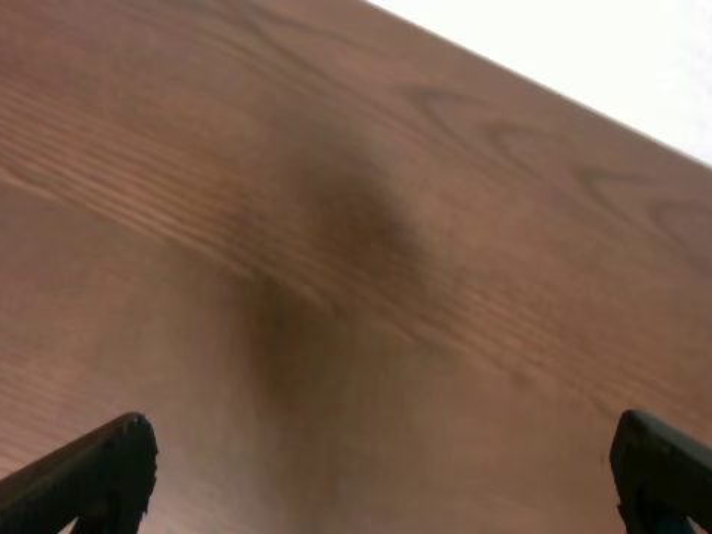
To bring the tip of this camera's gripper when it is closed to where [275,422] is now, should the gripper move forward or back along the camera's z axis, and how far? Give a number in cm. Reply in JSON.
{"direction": "forward", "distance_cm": 24.9}

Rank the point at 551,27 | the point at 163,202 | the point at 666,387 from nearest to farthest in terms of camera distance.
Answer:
the point at 163,202
the point at 666,387
the point at 551,27

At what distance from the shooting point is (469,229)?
447 mm

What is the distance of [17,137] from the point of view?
1.243ft

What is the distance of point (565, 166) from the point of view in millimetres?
508

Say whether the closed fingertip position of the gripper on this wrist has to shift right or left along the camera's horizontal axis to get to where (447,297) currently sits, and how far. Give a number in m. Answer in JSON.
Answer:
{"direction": "right", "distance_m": 0.076}

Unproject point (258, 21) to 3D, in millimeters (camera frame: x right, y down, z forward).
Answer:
(-96, -244, 481)

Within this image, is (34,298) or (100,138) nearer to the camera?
(34,298)

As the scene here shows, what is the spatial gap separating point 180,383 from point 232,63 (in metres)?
0.296

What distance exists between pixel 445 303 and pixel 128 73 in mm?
340

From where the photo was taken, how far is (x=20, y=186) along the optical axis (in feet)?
1.197

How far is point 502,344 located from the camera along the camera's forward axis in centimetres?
40.9

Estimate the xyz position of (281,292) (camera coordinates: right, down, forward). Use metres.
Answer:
(-0.058, 0.020, 0.381)

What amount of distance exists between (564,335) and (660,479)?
1.260ft

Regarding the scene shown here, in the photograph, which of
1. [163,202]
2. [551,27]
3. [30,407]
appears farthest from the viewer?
[551,27]

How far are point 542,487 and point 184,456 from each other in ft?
0.881

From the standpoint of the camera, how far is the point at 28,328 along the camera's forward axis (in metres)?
0.330

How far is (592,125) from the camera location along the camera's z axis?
54.2 centimetres

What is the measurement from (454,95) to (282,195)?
22.6cm

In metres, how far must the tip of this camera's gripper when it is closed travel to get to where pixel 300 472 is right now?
0.267

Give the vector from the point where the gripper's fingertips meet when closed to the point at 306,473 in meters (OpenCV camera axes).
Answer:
(-0.037, 0.110, 0.241)

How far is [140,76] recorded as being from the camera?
425 millimetres

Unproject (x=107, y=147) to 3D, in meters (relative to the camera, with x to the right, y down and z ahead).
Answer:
(-0.199, -0.096, 0.393)

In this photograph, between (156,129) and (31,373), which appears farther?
(156,129)

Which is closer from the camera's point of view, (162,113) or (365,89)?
(162,113)

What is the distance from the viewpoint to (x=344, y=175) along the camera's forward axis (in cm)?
43.6

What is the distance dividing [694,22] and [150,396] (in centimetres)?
57.3
